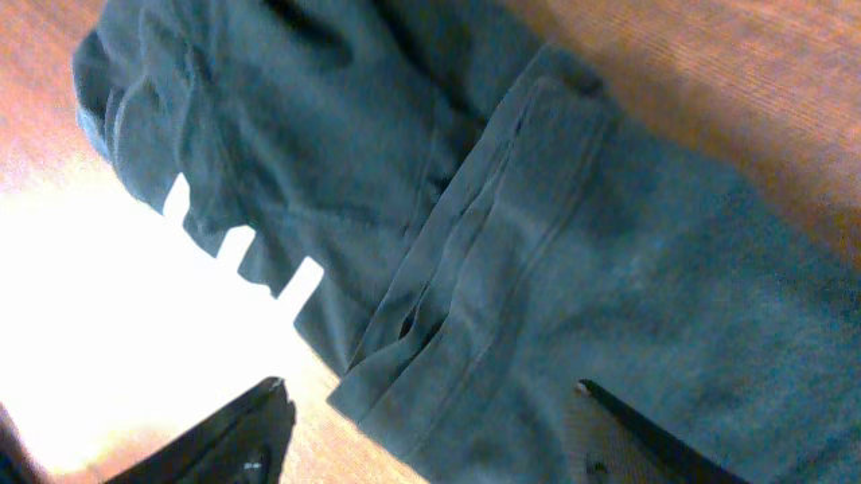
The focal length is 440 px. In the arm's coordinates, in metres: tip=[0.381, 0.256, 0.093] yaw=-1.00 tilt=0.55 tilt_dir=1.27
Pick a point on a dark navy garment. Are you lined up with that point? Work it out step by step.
Dark navy garment: pixel (450, 170)
Where the gripper would land: (503, 329)
Offset right in the image ≈ -0.023 m
Offset up in the image ≈ 0.062 m
Image right, in the arm's axes = (cos(yaw), sin(yaw)) = (cos(-1.00), sin(-1.00)) = (0.540, -0.841)
Image up, in the arm's axes = (-sin(yaw), cos(yaw)) = (0.841, 0.540)
Move = offset right × image right + offset up × image up = -0.023 × (0.540, -0.841) + 0.062 × (0.841, 0.540) = (0.040, 0.053) m
Target = tip + move = (0.381, 0.256) + (0.040, 0.053) = (0.421, 0.309) m
Length of the move = √(0.040² + 0.053²) = 0.066 m
Lined up (within 0.02 m)? 0.066 ≥ 0.02, so no
